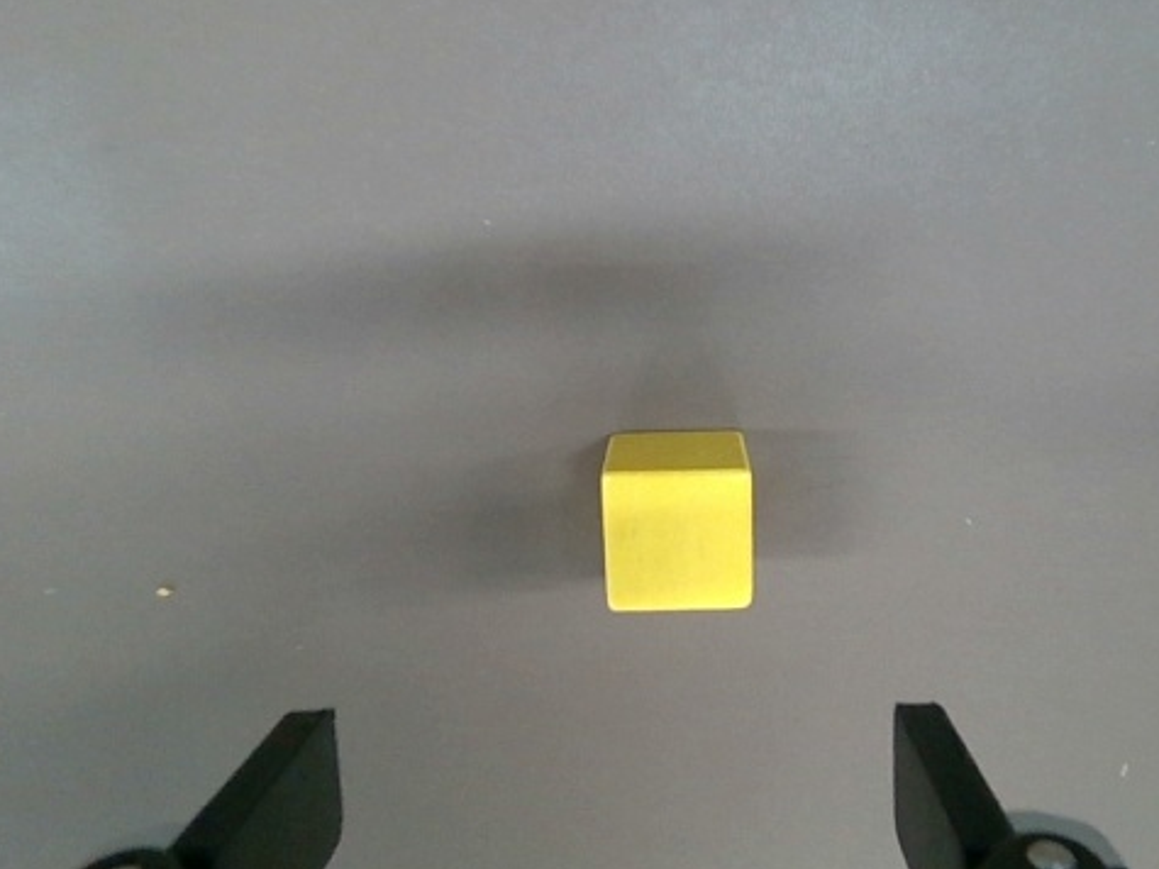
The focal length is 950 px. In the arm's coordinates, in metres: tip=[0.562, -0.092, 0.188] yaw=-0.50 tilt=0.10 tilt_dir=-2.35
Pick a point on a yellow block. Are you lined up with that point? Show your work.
Yellow block: pixel (677, 523)
Spot straight below the gripper: (653, 472)
Offset right in the image ≈ 0.008 m
Offset up in the image ≈ -0.016 m
Image right, in the arm's axes = (cos(yaw), sin(yaw)) = (cos(-0.50), sin(-0.50)) = (0.878, -0.479)
Image up, in the arm's axes = (-sin(yaw), cos(yaw)) = (0.479, 0.878)
Move = offset right × image right + offset up × image up = 0.008 × (0.878, -0.479) + (-0.016) × (0.479, 0.878) = (-0.001, -0.018) m
Goal = tip + move = (0.562, -0.092) + (-0.001, -0.018) = (0.561, -0.110) m
Distance to move = √((-0.001)² + (-0.018)²) = 0.018 m
Lined up (within 0.02 m)? 0.018 < 0.02, so yes
